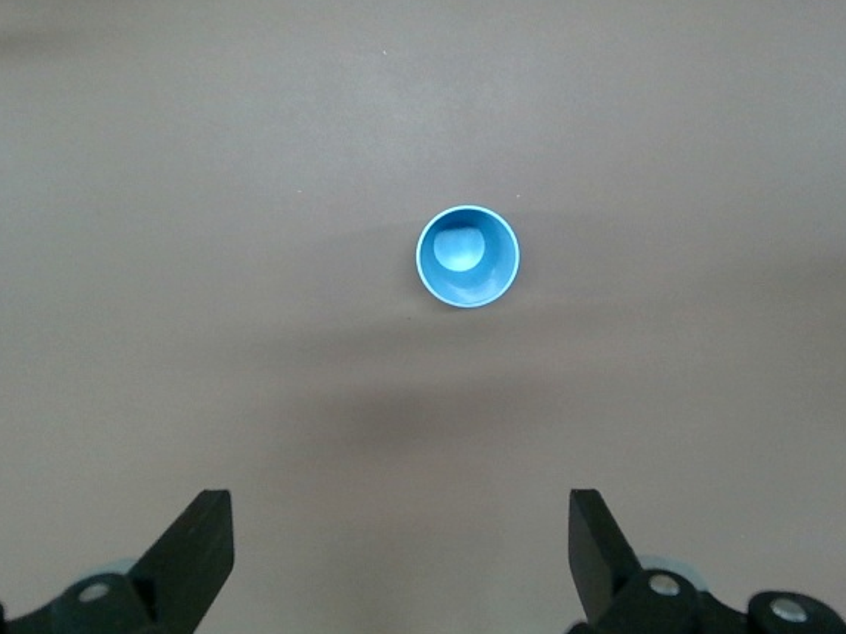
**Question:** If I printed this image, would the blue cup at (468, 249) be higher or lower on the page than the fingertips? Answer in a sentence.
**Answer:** The blue cup at (468, 249) is higher in the image.

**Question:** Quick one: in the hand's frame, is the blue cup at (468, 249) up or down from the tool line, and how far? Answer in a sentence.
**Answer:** For the arm to point straight at the blue cup at (468, 249), its up/down shift in the gripper frame is 6.4 centimetres up.

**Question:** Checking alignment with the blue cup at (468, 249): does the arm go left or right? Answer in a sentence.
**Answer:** With the gripper as reference, the blue cup at (468, 249) sits to the right.

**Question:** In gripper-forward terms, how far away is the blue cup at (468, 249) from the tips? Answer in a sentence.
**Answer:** The approach depth from the fingertips to the blue cup at (468, 249) is about 37.0 centimetres.

